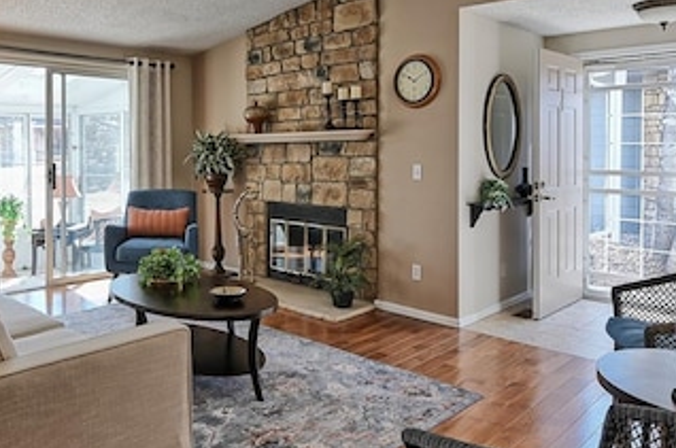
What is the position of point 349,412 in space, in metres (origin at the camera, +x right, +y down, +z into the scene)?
(0.03, 0.91, 3.07)

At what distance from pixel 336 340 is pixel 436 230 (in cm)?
115

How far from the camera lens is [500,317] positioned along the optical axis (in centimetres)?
487

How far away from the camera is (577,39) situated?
17.3 feet

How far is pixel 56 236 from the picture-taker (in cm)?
548

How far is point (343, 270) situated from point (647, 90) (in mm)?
2873

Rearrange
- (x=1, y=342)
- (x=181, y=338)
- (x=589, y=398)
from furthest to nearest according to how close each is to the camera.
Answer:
(x=589, y=398)
(x=181, y=338)
(x=1, y=342)

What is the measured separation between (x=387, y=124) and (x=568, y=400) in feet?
7.84

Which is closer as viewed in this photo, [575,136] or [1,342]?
[1,342]

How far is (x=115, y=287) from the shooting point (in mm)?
3376

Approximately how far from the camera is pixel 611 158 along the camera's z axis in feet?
17.6

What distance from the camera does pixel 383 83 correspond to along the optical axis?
4.83 metres

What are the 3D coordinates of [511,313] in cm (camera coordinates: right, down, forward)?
(132, 67, 499)

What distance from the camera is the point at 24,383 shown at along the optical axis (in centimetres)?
166

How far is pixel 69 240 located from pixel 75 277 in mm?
355

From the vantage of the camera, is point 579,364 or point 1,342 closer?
point 1,342

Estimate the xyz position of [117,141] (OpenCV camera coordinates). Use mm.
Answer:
(-2293, -862, 5912)

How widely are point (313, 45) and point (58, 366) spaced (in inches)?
161

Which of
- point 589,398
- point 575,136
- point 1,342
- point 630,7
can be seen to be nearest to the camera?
point 1,342

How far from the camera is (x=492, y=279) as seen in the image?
4.95 meters

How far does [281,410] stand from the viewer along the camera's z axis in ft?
9.99

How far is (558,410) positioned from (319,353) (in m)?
1.36
